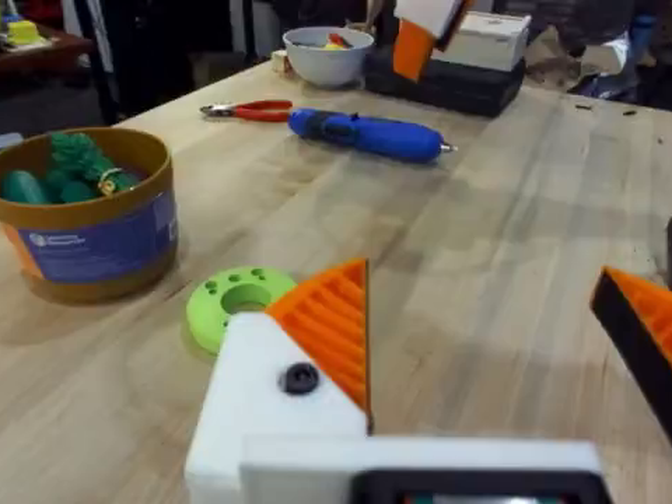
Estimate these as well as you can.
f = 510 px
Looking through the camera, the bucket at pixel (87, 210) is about 365 millimetres away.
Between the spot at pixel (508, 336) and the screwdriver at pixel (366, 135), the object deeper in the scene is the screwdriver at pixel (366, 135).
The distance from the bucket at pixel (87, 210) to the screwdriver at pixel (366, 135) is 368 millimetres.
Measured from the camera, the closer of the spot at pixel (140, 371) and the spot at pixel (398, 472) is the spot at pixel (398, 472).
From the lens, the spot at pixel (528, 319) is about 413 millimetres away.
